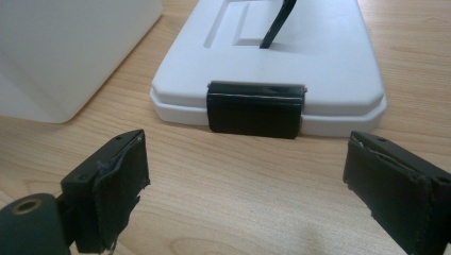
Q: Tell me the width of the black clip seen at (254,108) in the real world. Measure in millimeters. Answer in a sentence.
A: The breadth of the black clip seen at (254,108) is about 39 mm.
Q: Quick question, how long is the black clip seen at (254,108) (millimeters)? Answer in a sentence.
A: A ruler laid along the black clip seen at (254,108) would read about 66 mm.
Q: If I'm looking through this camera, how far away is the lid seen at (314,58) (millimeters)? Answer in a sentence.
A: The image puts the lid seen at (314,58) at a depth of 180 mm.
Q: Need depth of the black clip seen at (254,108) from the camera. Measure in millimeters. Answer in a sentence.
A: The estimated depth of the black clip seen at (254,108) from the camera is 164 mm.
